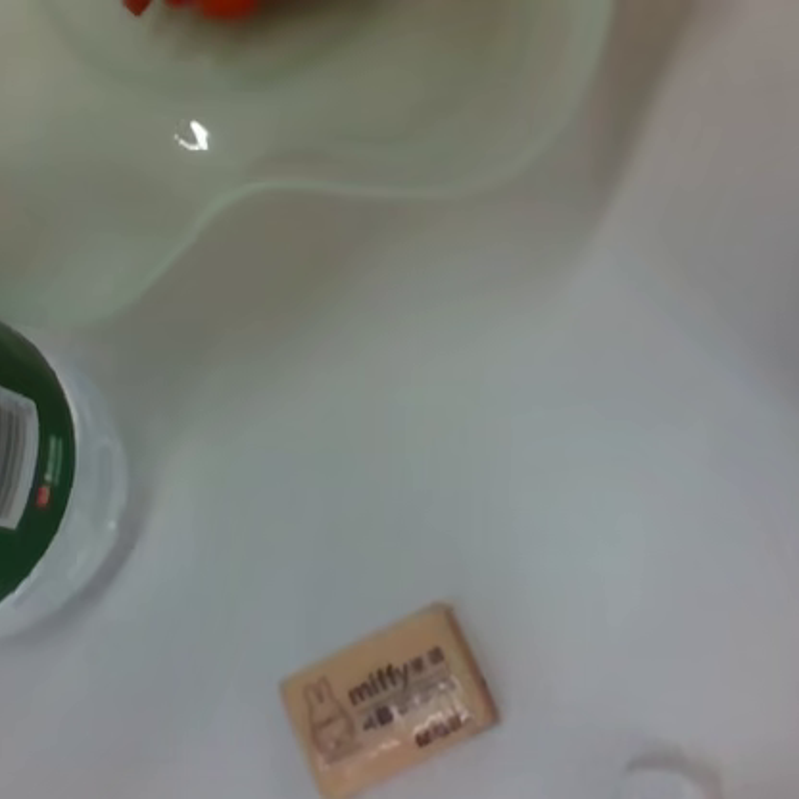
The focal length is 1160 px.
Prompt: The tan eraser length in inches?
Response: 1.3

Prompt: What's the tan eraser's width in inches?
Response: 0.9

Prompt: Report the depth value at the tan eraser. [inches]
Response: 7.6

